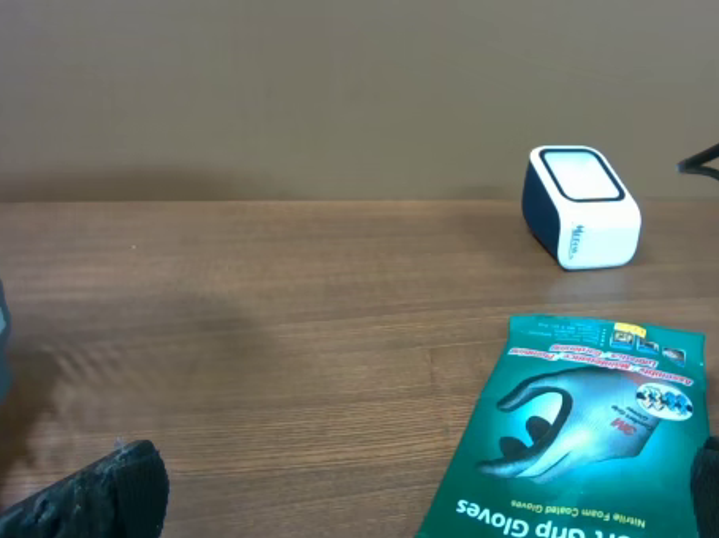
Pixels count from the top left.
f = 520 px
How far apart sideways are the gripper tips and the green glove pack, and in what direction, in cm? Right 8.9 centimetres.
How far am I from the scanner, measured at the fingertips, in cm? 42.3 centimetres.
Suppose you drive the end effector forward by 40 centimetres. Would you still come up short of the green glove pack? Nope.
